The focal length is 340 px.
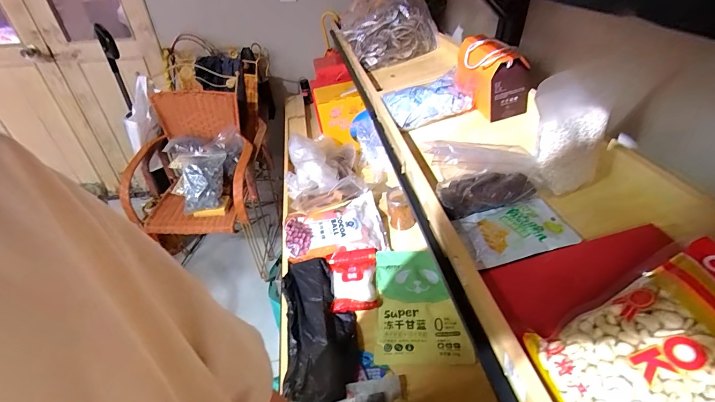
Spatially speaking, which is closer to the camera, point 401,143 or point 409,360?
point 401,143

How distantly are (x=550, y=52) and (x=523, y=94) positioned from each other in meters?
0.16

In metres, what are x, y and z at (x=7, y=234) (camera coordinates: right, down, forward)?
(-0.183, 0.018, 0.179)

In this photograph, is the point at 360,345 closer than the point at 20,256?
No

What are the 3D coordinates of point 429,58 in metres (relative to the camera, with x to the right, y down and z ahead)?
(0.248, -0.492, 1.174)

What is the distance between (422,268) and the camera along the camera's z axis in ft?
3.15

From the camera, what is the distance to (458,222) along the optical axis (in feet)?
1.83

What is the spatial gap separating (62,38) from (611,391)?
8.493 ft

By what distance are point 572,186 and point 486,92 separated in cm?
31.4

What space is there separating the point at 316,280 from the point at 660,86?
824 mm

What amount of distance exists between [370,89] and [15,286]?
0.93m

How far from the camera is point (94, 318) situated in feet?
0.68

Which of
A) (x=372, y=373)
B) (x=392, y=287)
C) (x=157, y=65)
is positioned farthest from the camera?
(x=157, y=65)

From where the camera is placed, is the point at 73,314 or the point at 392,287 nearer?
the point at 73,314

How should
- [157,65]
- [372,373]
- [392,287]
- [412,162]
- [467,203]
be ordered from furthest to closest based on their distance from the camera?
[157,65]
[392,287]
[372,373]
[412,162]
[467,203]

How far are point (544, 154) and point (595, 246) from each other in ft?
0.49

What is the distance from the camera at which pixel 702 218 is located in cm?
45.4

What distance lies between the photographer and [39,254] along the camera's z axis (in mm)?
189

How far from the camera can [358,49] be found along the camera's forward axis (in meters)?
1.17

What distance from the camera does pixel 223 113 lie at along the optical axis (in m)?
1.57

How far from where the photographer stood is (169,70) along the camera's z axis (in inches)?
69.43

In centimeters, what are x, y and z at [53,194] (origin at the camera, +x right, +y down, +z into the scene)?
(-18.5, -0.4, 20.8)

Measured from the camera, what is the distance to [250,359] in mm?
332
